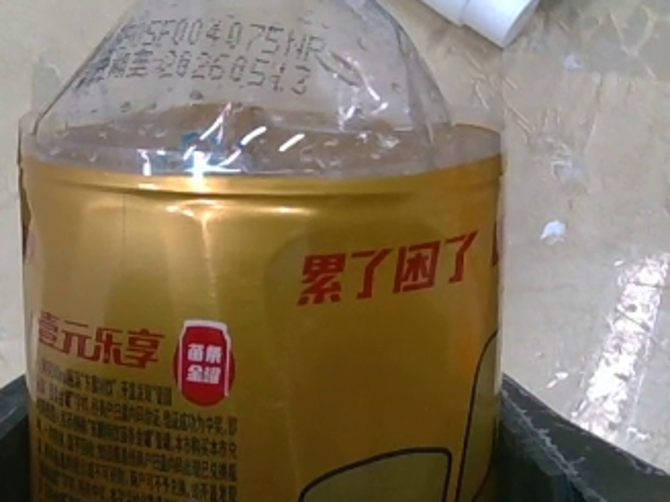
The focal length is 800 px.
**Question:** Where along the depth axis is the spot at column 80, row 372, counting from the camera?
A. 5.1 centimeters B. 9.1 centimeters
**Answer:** B

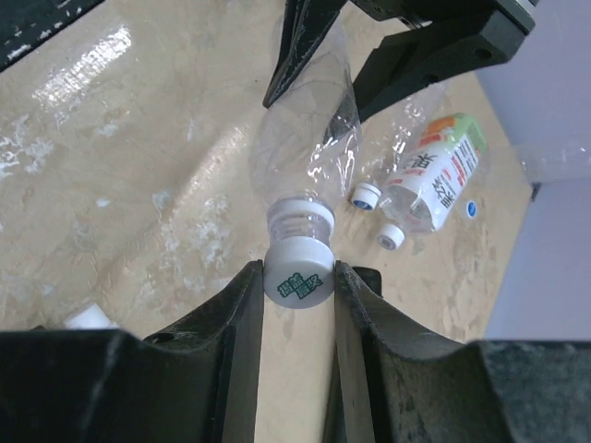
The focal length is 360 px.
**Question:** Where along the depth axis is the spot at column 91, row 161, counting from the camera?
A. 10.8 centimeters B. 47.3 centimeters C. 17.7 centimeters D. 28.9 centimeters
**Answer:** D

